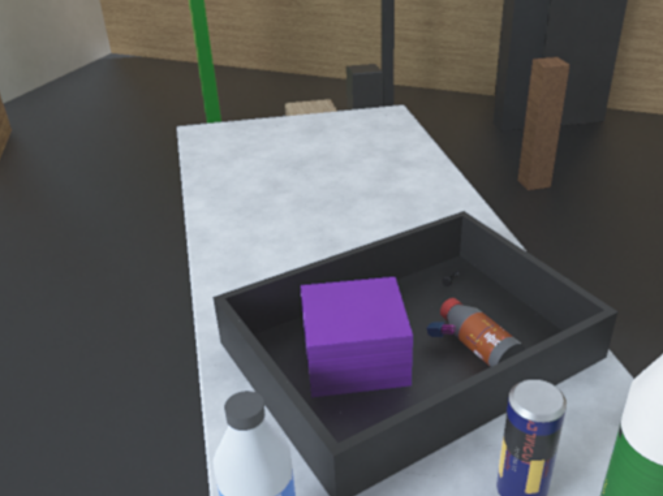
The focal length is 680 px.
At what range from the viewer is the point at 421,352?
2.823 feet

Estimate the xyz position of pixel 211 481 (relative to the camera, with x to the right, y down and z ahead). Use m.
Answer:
(-0.123, 0.242, 0.714)

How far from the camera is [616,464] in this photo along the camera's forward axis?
55.9 centimetres

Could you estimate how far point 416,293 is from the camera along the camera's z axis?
3.172ft

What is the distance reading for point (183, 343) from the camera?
2.275 metres

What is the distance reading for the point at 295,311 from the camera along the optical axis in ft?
3.036

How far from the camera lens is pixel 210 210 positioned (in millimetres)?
1201

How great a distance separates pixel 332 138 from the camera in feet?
4.743

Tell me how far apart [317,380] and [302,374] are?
52 mm

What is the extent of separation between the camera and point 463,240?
1.025m

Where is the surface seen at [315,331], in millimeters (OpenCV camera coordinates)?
(-17, 96, 781)

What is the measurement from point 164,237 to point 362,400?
2.177m

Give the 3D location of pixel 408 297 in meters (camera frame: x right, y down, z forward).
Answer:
(0.110, 0.071, 0.960)

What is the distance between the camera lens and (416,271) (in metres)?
1.011
